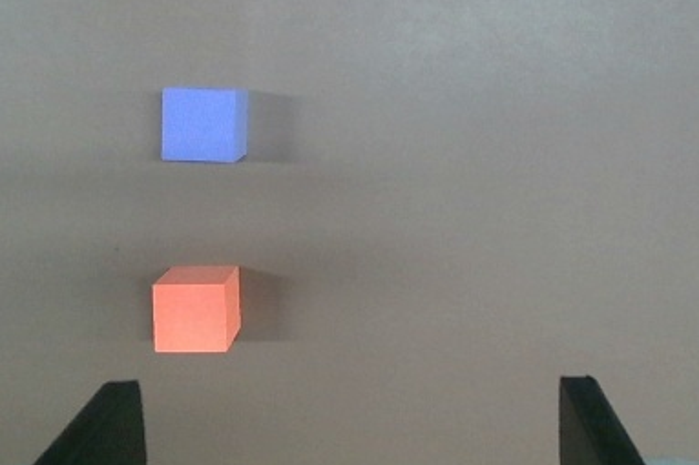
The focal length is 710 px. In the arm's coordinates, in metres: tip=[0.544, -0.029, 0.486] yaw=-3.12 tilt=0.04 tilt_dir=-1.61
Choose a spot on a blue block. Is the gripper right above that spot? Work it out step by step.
Blue block: pixel (205, 121)
Going straight down, the gripper lands at: (381, 158)
Error right in the image ~ -0.142 m
Error up in the image ~ 0.041 m
Image right, in the arm's axes = (cos(yaw), sin(yaw)) = (cos(-3.12), sin(-3.12)) = (-1.000, -0.022)
Image up, in the arm's axes = (-sin(yaw), cos(yaw)) = (0.022, -1.000)
Move = error right * image right + error up * image up = -0.142 * (-1.000, -0.022) + 0.041 * (0.022, -1.000) = (0.143, -0.038) m
New position = tip + move = (0.544, -0.029) + (0.143, -0.038) = (0.687, -0.067) m
Distance to move = sqrt(0.143**2 + (-0.038)**2) = 0.148 m
Lined up (within 0.02 m)? 0.148 >= 0.02, so no
